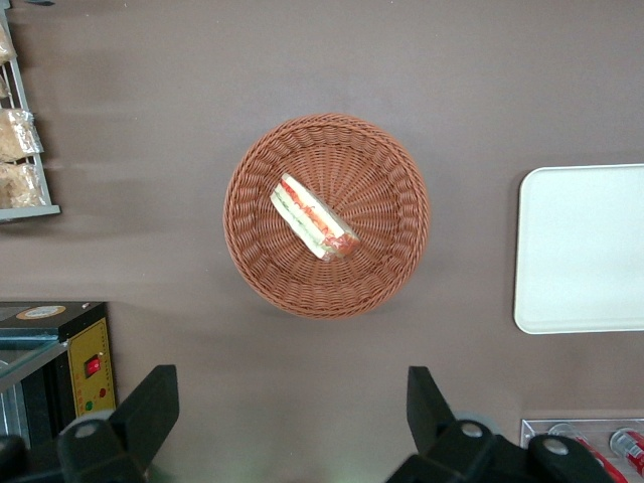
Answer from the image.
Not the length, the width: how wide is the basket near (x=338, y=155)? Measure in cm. 28.6
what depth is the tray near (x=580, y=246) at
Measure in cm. 60.7
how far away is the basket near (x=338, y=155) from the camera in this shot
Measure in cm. 57.8
